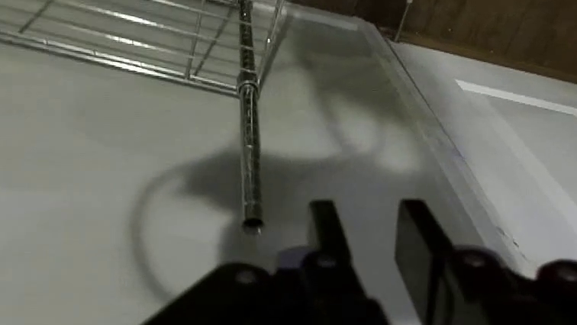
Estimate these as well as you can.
- the rack at (251, 144) camera depth (centimeters): 59.5
- point (296, 120) camera depth (centimeters): 77.2
- point (521, 59) camera depth (centimeters): 139.3
- point (524, 104) camera depth (centimeters): 118.3
- point (133, 223) camera depth (centimeters): 50.1
- point (373, 89) camera depth (centimeters): 96.0
- point (133, 223) to the rack at (251, 144) straight line (centimeters): 15.6
